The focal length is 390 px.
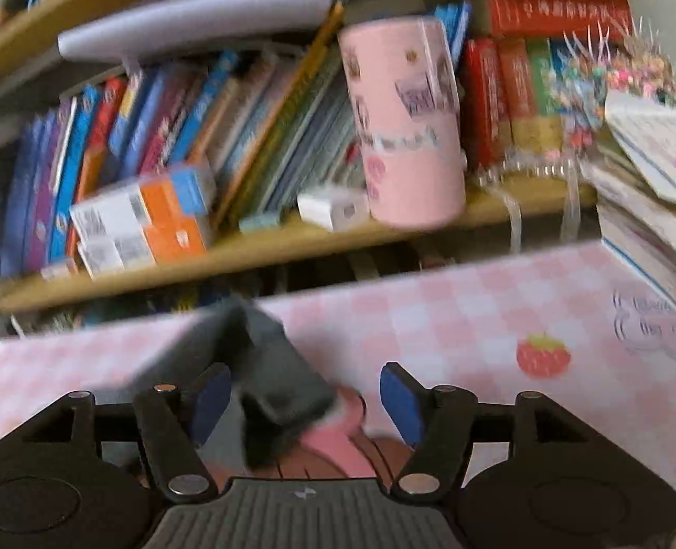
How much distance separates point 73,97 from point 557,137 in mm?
556

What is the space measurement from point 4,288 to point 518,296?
609mm

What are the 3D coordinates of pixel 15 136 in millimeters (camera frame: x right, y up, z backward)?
(-372, 166, -323)

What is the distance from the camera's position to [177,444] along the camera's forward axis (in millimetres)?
65

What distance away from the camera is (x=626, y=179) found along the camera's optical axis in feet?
0.820

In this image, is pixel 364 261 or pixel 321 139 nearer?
pixel 321 139

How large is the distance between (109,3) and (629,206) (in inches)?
19.31

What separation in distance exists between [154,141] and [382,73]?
0.771ft

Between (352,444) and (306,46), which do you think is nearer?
(352,444)

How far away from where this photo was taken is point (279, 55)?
323 millimetres

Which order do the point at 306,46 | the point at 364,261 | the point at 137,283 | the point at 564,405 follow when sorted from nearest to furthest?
the point at 564,405 < the point at 306,46 < the point at 137,283 < the point at 364,261

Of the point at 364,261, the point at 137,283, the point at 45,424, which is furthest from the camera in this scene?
the point at 364,261

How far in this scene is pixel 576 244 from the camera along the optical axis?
315mm

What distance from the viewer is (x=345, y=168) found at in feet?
1.201

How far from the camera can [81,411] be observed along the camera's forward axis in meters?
0.070

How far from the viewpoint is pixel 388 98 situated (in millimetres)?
259

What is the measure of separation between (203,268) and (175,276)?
0.030 metres

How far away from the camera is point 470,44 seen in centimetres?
30.9

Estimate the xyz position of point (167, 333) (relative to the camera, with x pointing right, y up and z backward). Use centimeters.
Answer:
(-14.7, -5.1, -31.4)

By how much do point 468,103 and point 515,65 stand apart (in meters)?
0.107

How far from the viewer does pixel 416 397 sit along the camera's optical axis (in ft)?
0.319

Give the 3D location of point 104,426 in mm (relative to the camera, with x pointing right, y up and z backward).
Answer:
(-52, -35, -73)

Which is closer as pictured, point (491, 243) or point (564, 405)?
point (564, 405)
